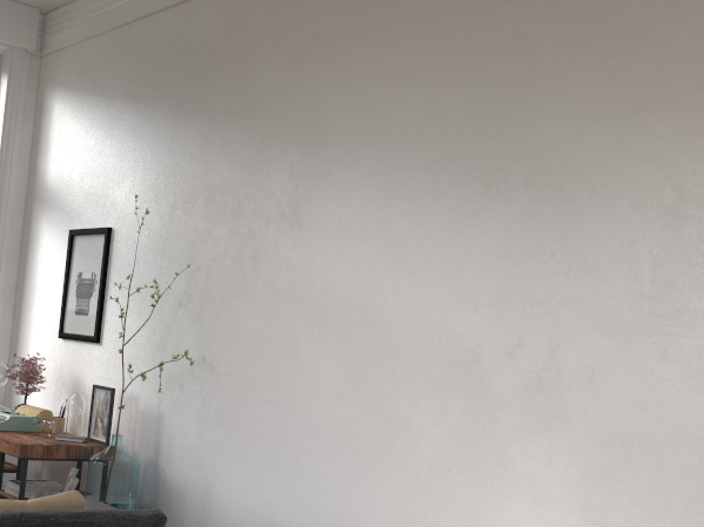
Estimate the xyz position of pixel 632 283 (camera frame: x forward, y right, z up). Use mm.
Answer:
(3931, 1052, -77)

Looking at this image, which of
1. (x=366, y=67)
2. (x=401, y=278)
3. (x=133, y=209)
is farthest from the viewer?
(x=133, y=209)

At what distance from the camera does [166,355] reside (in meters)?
6.50

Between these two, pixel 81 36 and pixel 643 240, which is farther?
pixel 81 36

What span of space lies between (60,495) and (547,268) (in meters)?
2.16

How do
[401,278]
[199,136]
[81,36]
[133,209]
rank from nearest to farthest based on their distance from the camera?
[401,278]
[199,136]
[133,209]
[81,36]

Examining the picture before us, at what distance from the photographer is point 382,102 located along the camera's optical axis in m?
5.21

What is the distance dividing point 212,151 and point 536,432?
305 centimetres

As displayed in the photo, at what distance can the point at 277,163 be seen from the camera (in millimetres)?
5831

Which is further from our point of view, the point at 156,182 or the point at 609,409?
the point at 156,182

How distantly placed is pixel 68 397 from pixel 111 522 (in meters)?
3.70

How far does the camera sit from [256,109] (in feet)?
19.9

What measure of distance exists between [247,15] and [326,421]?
8.36 ft

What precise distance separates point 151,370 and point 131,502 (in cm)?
81

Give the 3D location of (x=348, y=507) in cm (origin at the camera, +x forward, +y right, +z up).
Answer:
(498, -2, -119)

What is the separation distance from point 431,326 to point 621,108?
4.18 ft

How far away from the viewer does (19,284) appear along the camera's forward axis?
8450mm

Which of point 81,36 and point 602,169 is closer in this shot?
point 602,169

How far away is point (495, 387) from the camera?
4376 mm

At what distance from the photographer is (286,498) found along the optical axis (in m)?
5.37

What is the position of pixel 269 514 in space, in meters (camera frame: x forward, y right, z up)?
(5.46, -0.44, -1.34)

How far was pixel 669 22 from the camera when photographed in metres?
3.99

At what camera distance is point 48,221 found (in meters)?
8.14
